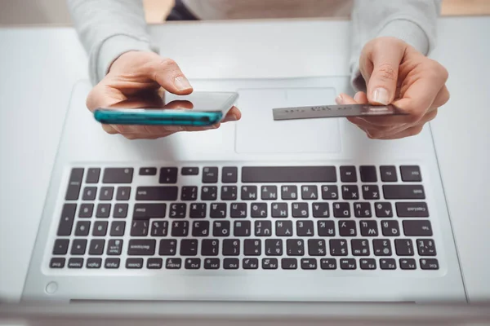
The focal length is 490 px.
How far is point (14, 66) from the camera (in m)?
0.526
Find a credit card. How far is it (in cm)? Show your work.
Pixel: (334, 111)
Edges: (272, 112), (404, 112)
Size in the image = 404 - 272 = 132 px
Real size ~ 9.2 cm
Distance from the camera = focal length * real size / size in the image = 490 * 9.2 / 132 = 34.2 cm
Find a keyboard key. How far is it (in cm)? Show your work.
Pixel: (288, 174)
Edges: (242, 174), (336, 174)
Size in the image = 336 - 242 = 94 px
Real size ~ 8.6 cm
Distance from the camera = focal length * real size / size in the image = 490 * 8.6 / 94 = 44.8 cm
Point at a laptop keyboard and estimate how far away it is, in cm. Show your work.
Pixel: (245, 218)
Edges: (59, 221), (428, 218)
Size in the image = sqrt((428 - 59)**2 + (221 - 218)**2) = 369 px
Real size ~ 32.4 cm
Distance from the camera = focal length * real size / size in the image = 490 * 32.4 / 369 = 43.0 cm
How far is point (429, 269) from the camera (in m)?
0.406
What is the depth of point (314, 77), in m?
0.502
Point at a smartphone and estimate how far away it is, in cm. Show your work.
Pixel: (172, 111)
Edges: (95, 119), (233, 104)
Size in the image = sqrt((233 - 95)**2 + (119 - 104)**2) = 139 px
Real size ~ 8.6 cm
Distance from the camera = focal length * real size / size in the image = 490 * 8.6 / 139 = 30.3 cm
